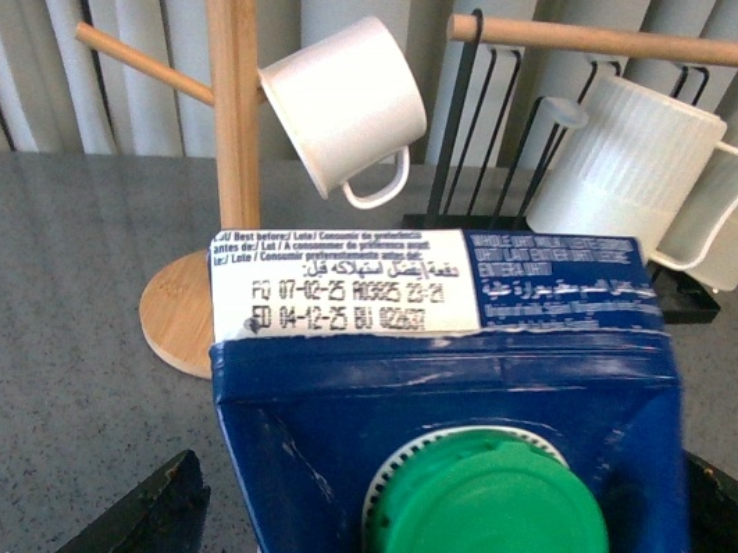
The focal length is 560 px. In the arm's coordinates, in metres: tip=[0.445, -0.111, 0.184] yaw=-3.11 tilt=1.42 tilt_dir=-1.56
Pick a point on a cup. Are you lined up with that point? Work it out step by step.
Cup: pixel (345, 100)
Going straight down, the gripper lands at: (423, 458)
Offset right in the picture ≈ -0.023 m
Offset up in the picture ≈ 0.208 m
Picture right, in the arm's axes = (cos(yaw), sin(yaw)) = (cos(-3.11), sin(-3.11)) = (-1.000, -0.032)
Picture up, in the arm's axes = (-sin(yaw), cos(yaw)) = (0.032, -1.000)
Move = offset right * picture right + offset up * picture up = -0.023 * (-1.000, -0.032) + 0.208 * (0.032, -1.000) = (0.030, -0.207) m
New position = tip + move = (0.445, -0.111) + (0.030, -0.207) = (0.475, -0.318) m
Distance to move = sqrt(0.030^2 + (-0.207)^2) = 0.209 m
Lined up (within 0.02 m)? 0.209 >= 0.02, so no
